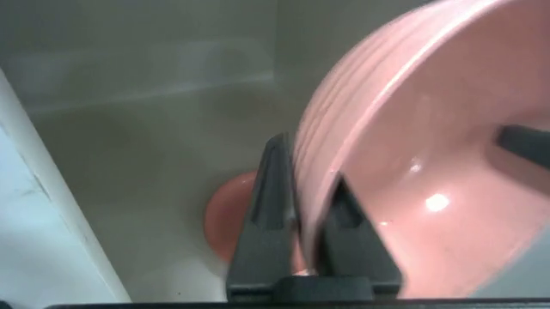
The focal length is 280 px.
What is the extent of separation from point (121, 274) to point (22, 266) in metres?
0.187

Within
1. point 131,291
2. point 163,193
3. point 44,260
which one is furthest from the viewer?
point 163,193

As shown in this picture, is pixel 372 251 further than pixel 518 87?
No

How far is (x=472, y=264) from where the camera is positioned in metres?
0.145

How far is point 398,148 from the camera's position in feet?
0.493

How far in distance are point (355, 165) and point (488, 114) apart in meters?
0.069

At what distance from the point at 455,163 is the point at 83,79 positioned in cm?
60.0

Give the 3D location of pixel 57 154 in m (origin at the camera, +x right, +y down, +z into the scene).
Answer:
(-0.302, -0.006, 0.394)

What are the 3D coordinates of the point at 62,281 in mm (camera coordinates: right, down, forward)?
(-101, 59, 136)

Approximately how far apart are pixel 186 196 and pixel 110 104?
27.1 centimetres

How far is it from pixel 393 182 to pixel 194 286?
22.2 centimetres

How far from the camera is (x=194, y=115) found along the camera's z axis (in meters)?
0.523

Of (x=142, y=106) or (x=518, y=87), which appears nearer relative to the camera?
(x=518, y=87)

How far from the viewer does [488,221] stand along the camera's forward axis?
14.7 cm

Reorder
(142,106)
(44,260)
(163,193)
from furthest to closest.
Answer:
(142,106) > (163,193) > (44,260)

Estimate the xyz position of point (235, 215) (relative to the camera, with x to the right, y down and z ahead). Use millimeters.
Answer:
(-43, 64, 326)

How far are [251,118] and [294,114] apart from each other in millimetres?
93

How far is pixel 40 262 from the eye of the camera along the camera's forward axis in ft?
0.399

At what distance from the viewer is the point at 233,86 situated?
0.625 m

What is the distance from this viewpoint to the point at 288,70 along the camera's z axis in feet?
2.048

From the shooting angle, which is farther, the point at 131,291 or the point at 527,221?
the point at 131,291

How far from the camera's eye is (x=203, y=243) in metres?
0.319

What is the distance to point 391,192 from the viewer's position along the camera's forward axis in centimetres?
16.1
